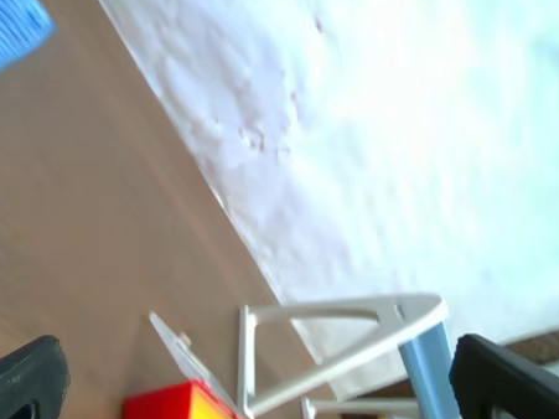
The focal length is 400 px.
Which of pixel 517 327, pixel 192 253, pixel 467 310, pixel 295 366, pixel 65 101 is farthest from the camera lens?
pixel 517 327

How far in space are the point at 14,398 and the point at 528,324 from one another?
1171mm

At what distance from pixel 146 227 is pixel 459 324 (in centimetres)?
83.2

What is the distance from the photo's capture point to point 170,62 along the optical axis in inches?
21.66

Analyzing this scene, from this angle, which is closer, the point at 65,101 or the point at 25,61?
the point at 25,61

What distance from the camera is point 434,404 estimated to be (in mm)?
592

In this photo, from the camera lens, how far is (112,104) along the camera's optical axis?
437 millimetres

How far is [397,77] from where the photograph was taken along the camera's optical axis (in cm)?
60.6

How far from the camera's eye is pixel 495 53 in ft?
1.985

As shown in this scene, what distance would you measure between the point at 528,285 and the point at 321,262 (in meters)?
0.487

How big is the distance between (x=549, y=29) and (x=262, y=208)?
49.9cm

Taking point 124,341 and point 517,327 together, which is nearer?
point 124,341

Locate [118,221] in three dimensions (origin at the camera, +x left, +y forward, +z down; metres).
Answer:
(0.154, 0.374, 0.011)

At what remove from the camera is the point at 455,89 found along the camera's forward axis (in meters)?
0.630

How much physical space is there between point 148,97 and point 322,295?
54.2 cm

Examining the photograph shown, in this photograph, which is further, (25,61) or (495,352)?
(25,61)

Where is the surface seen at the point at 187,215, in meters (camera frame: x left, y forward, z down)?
(0.125, 0.540, 0.008)

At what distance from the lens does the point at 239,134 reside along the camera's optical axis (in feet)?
2.058

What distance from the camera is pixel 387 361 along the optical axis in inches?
42.05

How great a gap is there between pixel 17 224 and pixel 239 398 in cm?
35.0

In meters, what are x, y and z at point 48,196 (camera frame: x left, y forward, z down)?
(0.176, 0.294, -0.010)

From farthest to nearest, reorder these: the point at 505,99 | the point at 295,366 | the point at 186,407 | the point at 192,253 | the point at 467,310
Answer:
the point at 467,310, the point at 295,366, the point at 505,99, the point at 192,253, the point at 186,407

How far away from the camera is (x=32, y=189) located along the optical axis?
0.922 feet
